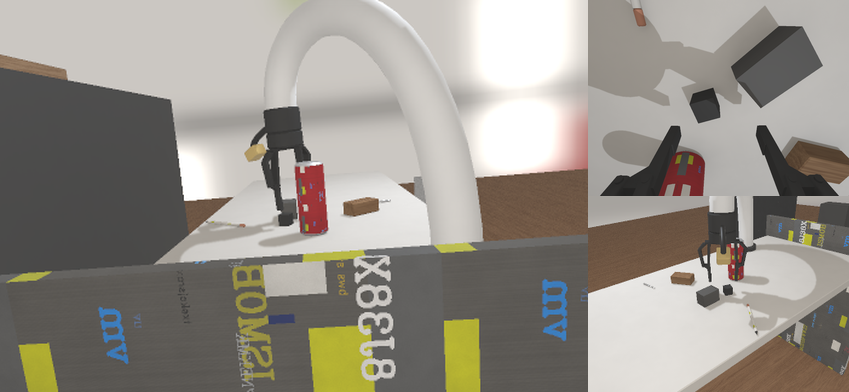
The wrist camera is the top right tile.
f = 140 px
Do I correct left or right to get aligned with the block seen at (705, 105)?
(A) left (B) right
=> A
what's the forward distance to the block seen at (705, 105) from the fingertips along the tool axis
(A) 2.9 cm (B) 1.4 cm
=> B
